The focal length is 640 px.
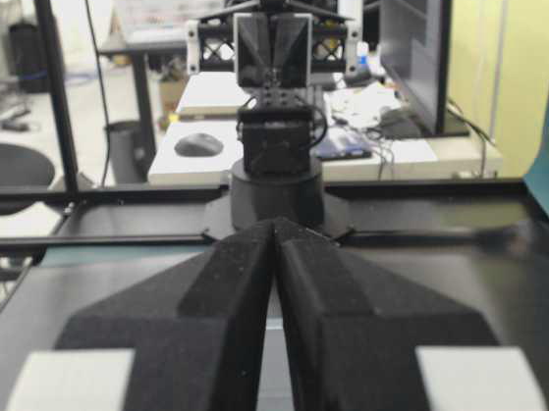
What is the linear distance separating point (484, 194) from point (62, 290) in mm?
579

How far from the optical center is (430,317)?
85mm

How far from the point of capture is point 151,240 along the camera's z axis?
79.5cm

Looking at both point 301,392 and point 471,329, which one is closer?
point 471,329

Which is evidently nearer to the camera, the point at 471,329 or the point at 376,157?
the point at 471,329

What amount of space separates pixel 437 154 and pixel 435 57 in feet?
0.618

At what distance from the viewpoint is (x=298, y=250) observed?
0.122 meters

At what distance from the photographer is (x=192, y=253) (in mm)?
772

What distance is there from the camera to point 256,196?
29.76 inches

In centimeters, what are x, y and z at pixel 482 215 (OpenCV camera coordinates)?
(27.6, 1.3, 85.2)

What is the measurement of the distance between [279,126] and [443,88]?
41.9 centimetres

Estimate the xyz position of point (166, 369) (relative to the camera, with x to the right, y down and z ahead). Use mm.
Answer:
(-13, 20, 79)

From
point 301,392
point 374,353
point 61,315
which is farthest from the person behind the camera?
point 61,315

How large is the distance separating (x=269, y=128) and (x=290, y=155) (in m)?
0.042

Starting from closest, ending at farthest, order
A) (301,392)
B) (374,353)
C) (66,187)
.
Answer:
(374,353), (301,392), (66,187)

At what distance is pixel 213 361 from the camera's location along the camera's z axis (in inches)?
3.09

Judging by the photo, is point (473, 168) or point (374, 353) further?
point (473, 168)

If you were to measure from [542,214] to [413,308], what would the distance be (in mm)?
828

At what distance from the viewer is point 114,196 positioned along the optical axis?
0.922 metres

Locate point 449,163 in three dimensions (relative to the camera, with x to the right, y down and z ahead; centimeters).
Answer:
(30.9, -7.5, 113.4)

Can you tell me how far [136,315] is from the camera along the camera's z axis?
86mm

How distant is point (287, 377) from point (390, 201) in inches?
16.08

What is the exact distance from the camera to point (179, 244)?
797 mm
